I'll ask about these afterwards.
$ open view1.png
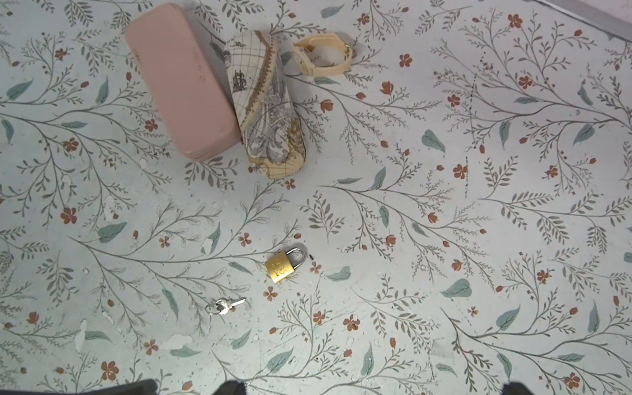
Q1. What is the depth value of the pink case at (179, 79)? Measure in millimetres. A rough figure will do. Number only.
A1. 393

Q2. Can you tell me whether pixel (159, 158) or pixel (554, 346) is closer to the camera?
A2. pixel (554, 346)

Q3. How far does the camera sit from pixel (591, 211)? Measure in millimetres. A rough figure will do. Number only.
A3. 328

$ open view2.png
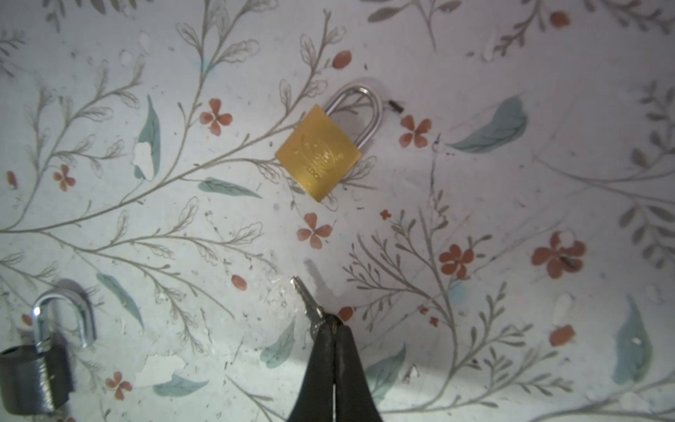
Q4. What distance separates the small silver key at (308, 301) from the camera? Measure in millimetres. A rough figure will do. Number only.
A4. 104

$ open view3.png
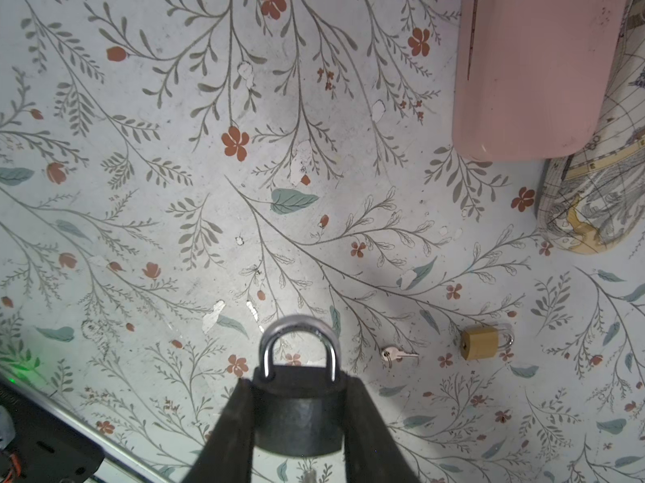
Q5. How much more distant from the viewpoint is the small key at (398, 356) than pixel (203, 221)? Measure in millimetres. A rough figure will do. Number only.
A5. 56

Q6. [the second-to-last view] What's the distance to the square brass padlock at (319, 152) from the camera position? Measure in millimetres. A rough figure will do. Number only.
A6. 86

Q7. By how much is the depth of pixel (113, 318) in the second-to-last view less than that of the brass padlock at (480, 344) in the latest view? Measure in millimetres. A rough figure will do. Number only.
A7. 110

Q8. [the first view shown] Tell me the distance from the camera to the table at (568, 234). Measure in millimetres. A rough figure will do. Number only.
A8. 328

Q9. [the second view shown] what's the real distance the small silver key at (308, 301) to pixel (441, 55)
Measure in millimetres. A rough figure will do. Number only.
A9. 106

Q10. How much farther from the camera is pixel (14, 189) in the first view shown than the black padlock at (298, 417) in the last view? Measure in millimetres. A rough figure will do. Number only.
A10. 352

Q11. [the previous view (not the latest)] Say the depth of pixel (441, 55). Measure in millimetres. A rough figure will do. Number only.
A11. 87

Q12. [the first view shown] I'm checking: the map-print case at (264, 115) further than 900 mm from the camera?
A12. no

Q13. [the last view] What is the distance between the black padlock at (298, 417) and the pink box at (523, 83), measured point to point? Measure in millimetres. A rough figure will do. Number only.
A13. 188

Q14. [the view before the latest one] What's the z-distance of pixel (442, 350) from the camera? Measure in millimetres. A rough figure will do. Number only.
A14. 97

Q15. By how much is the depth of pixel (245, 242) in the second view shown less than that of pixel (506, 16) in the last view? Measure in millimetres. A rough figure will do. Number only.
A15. 38

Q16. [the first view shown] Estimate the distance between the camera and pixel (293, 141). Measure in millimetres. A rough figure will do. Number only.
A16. 363

